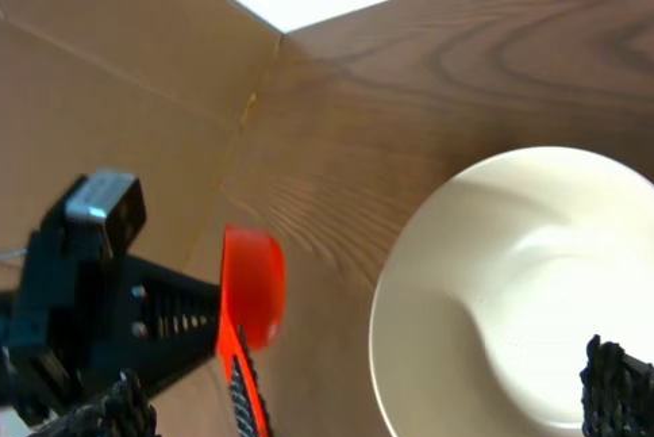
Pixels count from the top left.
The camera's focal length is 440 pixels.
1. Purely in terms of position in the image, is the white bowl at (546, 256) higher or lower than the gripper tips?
higher
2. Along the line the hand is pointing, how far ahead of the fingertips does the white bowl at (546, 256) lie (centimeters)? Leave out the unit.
16.0
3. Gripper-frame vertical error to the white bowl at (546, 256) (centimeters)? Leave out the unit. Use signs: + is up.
-4.4
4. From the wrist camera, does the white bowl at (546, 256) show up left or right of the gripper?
right
